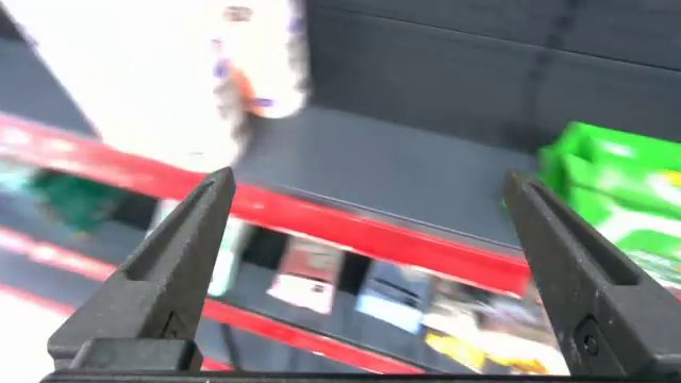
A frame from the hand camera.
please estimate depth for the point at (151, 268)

8.3 centimeters.

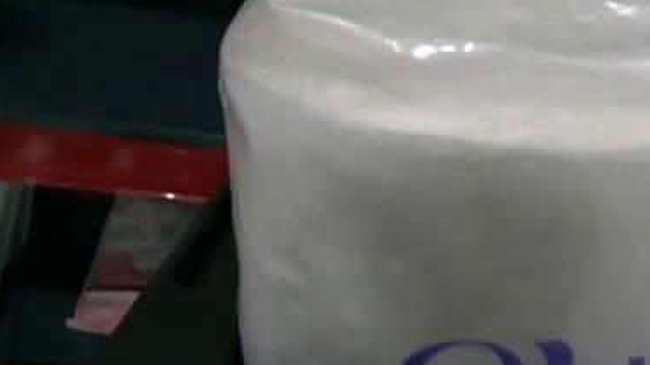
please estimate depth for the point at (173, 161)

39.4 centimeters.

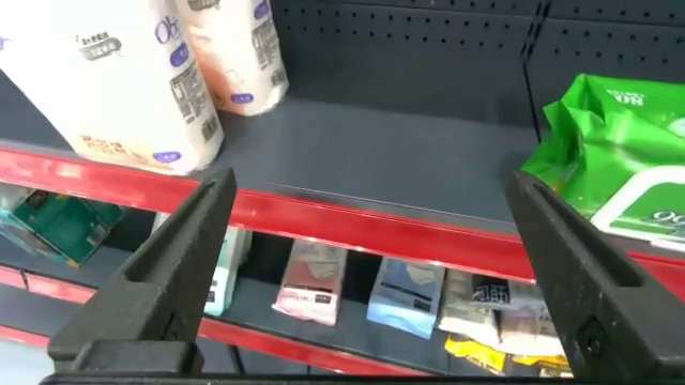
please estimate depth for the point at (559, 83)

42.3 centimeters.

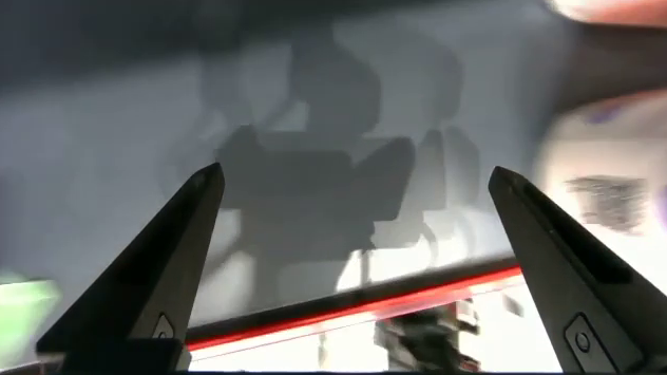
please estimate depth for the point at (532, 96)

18.8 centimeters.

